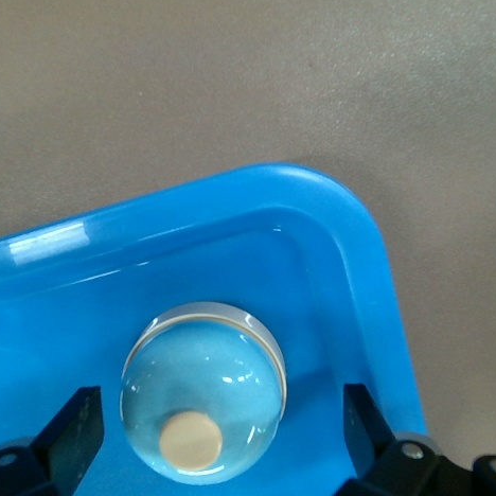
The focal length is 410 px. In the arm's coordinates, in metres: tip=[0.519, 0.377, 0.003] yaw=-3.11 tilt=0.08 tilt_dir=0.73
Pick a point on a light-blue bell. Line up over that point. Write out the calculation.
Light-blue bell: pixel (206, 396)
Spot straight below the gripper: (222, 392)
Offset right in the image ≈ -0.001 m
Offset up in the image ≈ 0.016 m
Image right, in the arm's axes = (cos(yaw), sin(yaw)) = (cos(-3.11), sin(-3.11)) = (-1.000, -0.032)
Image up, in the arm's axes = (-sin(yaw), cos(yaw)) = (0.032, -1.000)
Move = offset right * image right + offset up * image up = -0.001 * (-1.000, -0.032) + 0.016 * (0.032, -1.000) = (0.002, -0.016) m
New position = tip + move = (0.519, 0.377) + (0.002, -0.016) = (0.521, 0.361) m
Distance to move = sqrt(0.002^2 + (-0.016)^2) = 0.016 m
Lined up before moving (within 0.02 m)? 0.016 < 0.02, so yes
